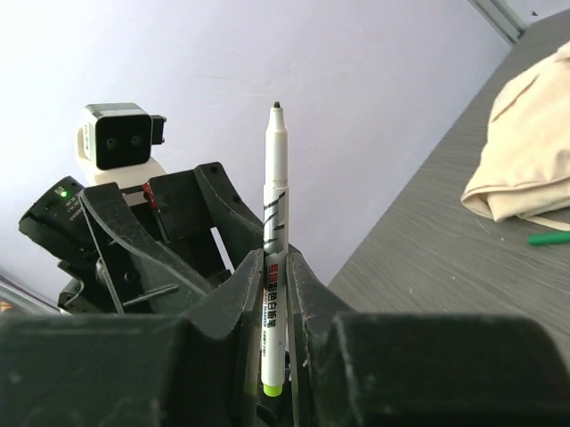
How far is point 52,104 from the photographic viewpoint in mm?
635

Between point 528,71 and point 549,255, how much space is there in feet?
1.010

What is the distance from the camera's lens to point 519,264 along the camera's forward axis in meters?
0.374

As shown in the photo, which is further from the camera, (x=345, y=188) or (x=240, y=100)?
(x=345, y=188)

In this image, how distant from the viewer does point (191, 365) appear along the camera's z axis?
0.038 meters

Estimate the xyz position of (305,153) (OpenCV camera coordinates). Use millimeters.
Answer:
(51, -132, 723)

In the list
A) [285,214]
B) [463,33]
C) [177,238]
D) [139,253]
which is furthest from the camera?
[463,33]

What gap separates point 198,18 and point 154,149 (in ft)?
0.835

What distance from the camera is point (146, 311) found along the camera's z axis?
21.6cm

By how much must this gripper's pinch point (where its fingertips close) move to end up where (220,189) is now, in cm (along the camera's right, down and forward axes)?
(-4.4, -3.9, 11.9)

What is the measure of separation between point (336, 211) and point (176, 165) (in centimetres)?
34.5

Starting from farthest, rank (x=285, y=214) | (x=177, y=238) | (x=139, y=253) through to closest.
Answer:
1. (x=177, y=238)
2. (x=139, y=253)
3. (x=285, y=214)

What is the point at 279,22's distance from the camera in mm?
659

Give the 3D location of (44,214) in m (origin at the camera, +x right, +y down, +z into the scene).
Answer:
(-0.187, -0.002, 0.276)

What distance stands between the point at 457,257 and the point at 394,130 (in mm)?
367

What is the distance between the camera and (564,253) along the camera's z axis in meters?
0.340

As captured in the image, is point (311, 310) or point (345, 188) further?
point (345, 188)

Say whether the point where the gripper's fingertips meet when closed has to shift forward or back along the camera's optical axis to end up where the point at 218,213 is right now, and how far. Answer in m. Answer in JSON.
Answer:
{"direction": "forward", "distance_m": 0.118}

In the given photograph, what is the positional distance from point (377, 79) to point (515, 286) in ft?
1.631

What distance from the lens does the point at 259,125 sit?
698mm

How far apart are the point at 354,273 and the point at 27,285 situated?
0.659 m

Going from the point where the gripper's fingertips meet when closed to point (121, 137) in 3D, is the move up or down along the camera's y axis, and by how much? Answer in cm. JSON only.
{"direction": "up", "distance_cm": 7.5}

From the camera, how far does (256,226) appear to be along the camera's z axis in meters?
0.244

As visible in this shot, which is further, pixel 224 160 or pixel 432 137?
pixel 432 137

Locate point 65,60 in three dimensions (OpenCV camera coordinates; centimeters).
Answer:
(-38.6, -28.2, 62.2)

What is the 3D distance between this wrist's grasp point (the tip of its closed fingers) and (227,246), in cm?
12.9

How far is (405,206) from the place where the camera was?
2.114 ft
